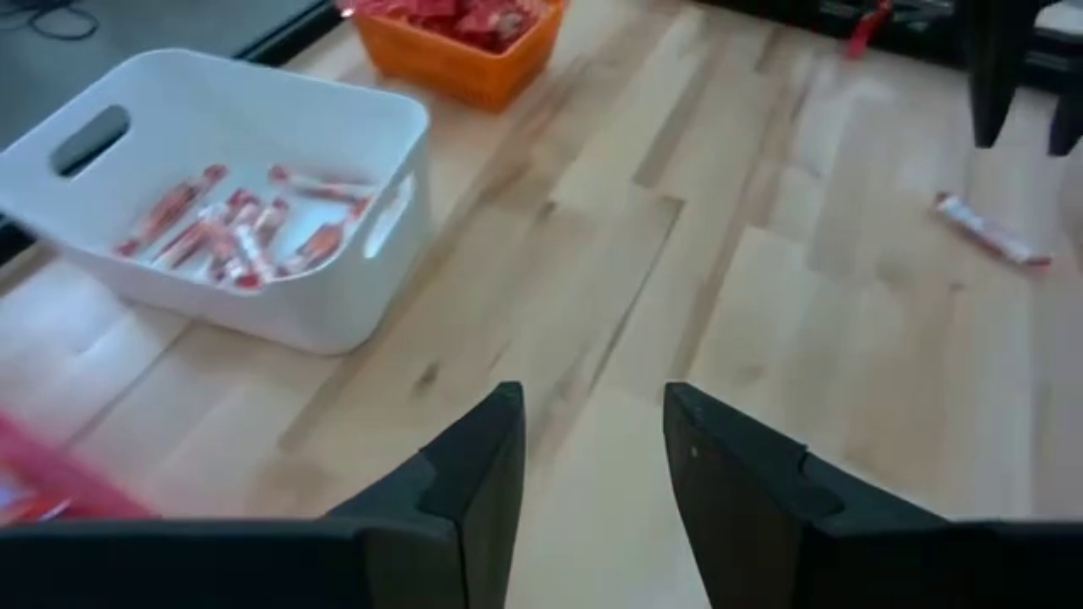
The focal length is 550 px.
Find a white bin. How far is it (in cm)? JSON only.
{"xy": [220, 110], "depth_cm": 35.4}
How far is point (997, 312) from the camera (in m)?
0.338
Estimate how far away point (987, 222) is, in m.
0.373
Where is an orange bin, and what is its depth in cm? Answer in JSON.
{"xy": [423, 58], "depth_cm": 42.0}
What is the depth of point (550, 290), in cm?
33.9
